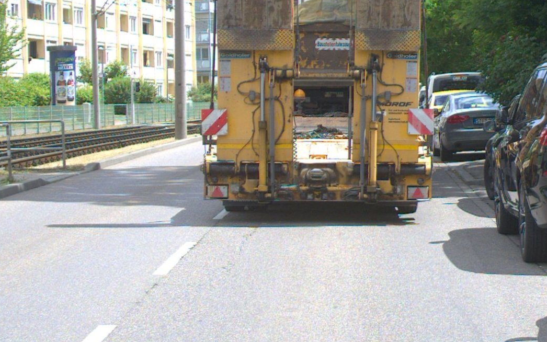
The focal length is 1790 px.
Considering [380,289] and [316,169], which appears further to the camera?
[316,169]

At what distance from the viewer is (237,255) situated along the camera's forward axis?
636 inches

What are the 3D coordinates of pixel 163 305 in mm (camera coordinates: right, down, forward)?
(-766, 933, 12567)

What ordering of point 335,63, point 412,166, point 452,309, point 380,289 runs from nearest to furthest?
point 452,309 < point 380,289 < point 412,166 < point 335,63

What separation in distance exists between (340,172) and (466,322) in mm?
7934

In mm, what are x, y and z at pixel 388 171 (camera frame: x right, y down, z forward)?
(1232, 11, 19207)

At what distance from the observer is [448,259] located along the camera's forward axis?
52.3 feet

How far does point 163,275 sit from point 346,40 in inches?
634

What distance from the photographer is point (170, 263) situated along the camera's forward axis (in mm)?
15603

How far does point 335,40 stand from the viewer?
99.6 feet

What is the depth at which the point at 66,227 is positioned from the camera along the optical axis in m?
19.3

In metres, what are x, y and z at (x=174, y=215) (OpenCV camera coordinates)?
(-1.16, 0.52, 21.15)

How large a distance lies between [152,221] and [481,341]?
9639 mm

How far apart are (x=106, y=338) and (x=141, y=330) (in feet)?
1.83

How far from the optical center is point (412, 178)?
19.5m

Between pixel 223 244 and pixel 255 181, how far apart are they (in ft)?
7.67

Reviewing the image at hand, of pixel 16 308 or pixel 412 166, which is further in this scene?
pixel 412 166

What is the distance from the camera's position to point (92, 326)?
1151cm

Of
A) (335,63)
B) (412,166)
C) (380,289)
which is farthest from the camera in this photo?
(335,63)

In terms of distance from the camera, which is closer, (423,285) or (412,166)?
(423,285)

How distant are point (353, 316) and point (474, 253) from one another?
4609 mm

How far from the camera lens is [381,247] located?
1722cm

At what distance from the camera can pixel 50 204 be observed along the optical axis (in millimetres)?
23024
